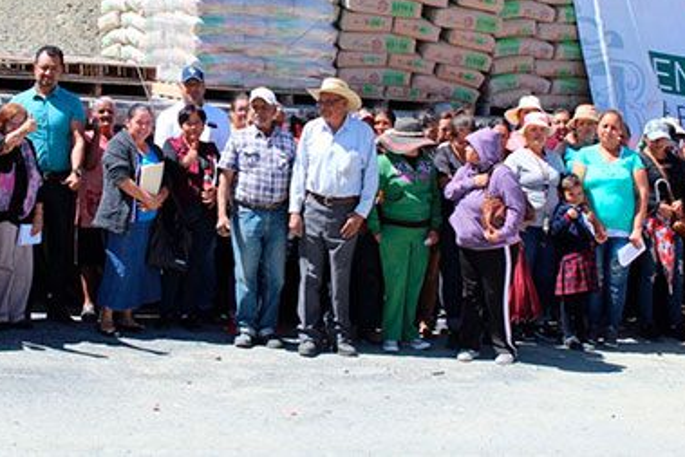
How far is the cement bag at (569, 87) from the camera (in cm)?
1206.2
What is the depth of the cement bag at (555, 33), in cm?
1195.3
